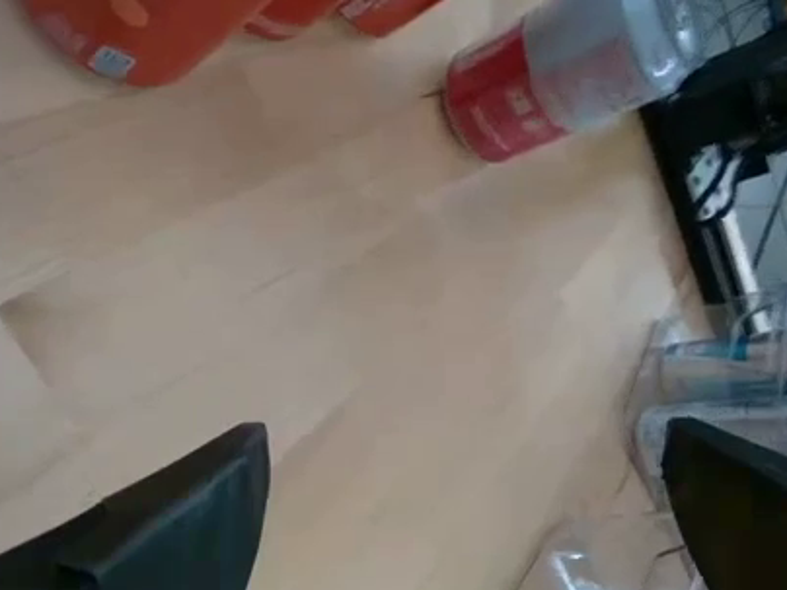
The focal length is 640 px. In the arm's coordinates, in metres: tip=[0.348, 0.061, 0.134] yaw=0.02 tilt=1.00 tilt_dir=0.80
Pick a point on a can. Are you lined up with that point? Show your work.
Can: pixel (591, 57)
Where the gripper would land if lowered straight down: (112, 489)
Gap right in the image ≈ 0.150 m
Gap up in the image ≈ 0.199 m
Image right, in the arm's axes = (cos(yaw), sin(yaw)) = (cos(0.02), sin(0.02)) = (1.000, 0.020)
Image up, in the arm's axes = (-sin(yaw), cos(yaw)) = (-0.020, 1.000)
Move = gap right × image right + gap up × image up = 0.150 × (1.000, 0.020) + 0.199 × (-0.020, 1.000) = (0.146, 0.202) m
Target = tip + move = (0.348, 0.061) + (0.146, 0.202) = (0.494, 0.263) m
Distance to move = √(0.146² + 0.202²) = 0.249 m
Lined up (within 0.02 m)? 0.249 ≥ 0.02, so no
